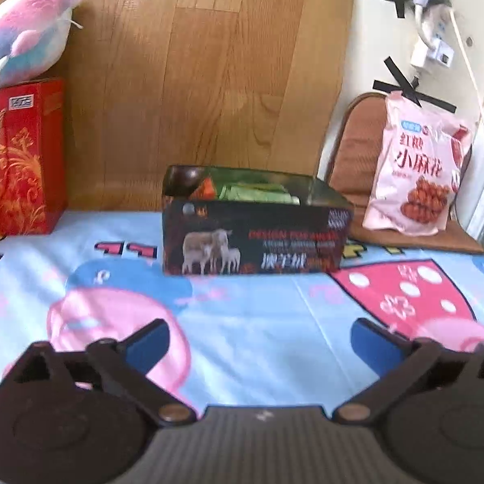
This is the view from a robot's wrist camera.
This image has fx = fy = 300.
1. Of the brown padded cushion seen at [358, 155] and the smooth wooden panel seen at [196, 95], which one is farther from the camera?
brown padded cushion
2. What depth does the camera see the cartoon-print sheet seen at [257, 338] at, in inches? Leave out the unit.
9.8
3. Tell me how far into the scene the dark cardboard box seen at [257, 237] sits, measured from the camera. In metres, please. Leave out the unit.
0.303
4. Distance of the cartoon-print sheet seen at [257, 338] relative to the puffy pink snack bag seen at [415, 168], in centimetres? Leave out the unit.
37.3
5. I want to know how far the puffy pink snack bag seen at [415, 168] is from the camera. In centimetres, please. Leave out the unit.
43.2
